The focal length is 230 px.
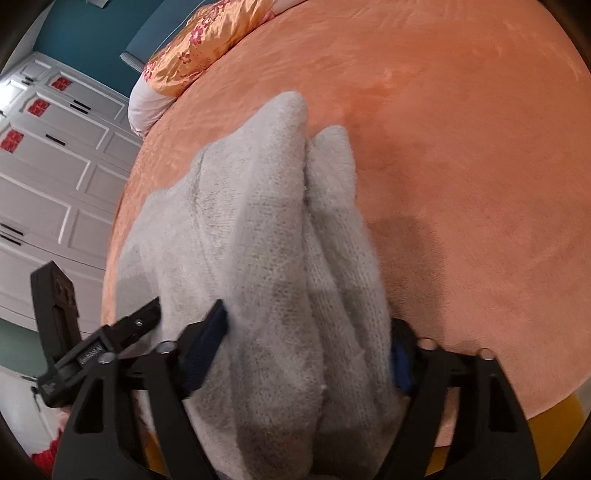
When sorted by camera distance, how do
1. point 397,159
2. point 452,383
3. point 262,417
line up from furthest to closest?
point 397,159
point 262,417
point 452,383

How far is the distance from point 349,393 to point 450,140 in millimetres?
145

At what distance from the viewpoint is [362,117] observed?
14.4 cm

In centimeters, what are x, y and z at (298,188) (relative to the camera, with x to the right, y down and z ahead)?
(0.1, -2.6, 10.9)

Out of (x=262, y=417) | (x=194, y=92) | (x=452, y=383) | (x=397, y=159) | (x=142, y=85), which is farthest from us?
(x=142, y=85)

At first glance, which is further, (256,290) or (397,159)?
(397,159)

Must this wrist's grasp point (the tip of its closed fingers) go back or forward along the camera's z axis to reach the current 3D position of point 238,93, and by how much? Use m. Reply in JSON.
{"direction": "forward", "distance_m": 0.172}

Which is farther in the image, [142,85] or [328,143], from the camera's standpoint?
[142,85]

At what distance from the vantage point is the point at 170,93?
721 mm

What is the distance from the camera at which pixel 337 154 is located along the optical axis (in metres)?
0.130

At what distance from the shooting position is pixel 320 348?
88 millimetres

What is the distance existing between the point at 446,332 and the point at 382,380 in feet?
0.117

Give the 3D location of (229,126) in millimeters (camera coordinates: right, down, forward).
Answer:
(-90, -154, 268)

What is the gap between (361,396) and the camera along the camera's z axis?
8.2 centimetres

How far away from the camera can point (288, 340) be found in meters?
0.087

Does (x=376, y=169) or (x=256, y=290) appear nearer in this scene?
(x=256, y=290)

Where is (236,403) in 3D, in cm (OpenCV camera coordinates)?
(-3.1, 8.1, 9.0)

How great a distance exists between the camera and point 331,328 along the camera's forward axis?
93mm

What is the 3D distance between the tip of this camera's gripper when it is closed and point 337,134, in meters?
0.110

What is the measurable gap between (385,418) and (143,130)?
1.320 meters

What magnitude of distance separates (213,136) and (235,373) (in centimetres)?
30.7

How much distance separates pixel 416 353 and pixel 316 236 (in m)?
0.069

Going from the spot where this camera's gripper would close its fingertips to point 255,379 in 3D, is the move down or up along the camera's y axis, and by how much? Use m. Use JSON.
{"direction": "down", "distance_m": 0.026}

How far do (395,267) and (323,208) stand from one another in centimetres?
4.6

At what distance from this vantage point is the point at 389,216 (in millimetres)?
113

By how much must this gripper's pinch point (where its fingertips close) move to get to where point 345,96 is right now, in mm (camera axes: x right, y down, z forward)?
(40, -160, 33)

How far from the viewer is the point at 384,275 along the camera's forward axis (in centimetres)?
10.6
